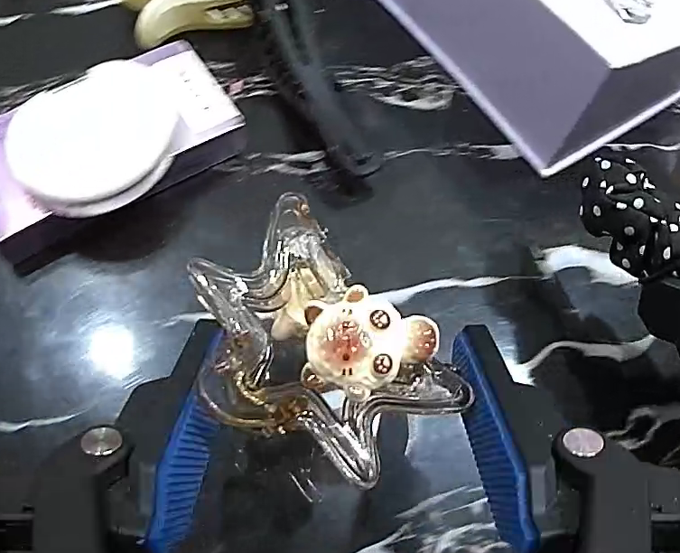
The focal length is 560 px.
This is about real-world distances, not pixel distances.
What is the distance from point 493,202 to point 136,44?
0.513ft

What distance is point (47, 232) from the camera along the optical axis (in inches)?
6.15

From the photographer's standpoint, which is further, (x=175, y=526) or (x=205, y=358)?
(x=205, y=358)

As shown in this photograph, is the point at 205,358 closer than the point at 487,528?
Yes

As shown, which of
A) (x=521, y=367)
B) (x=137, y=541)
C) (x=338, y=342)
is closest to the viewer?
(x=137, y=541)

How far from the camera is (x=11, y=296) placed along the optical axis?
0.504 ft

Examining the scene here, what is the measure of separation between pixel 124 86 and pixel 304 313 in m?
0.11

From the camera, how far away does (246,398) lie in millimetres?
100

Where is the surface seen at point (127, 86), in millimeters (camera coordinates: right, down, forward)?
(-68, -59, 160)

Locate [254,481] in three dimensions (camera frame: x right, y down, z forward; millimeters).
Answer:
(-23, 57, 144)

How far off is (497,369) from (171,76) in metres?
0.15

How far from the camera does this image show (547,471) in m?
0.08

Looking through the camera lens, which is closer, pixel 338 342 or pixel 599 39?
pixel 338 342

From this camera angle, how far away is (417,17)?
221 millimetres

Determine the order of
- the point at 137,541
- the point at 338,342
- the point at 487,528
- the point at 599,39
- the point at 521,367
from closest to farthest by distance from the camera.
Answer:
the point at 137,541
the point at 338,342
the point at 487,528
the point at 521,367
the point at 599,39

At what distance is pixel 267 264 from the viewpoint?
4.36 inches

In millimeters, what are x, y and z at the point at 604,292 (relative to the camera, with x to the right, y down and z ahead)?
(94, 8, 182)

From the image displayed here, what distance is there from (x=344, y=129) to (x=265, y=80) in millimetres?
45

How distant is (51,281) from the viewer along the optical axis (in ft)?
0.52

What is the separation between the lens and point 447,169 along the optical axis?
0.20 metres

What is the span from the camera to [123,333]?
0.509 ft

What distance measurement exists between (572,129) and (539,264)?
0.05 meters

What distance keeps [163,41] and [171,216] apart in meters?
0.09
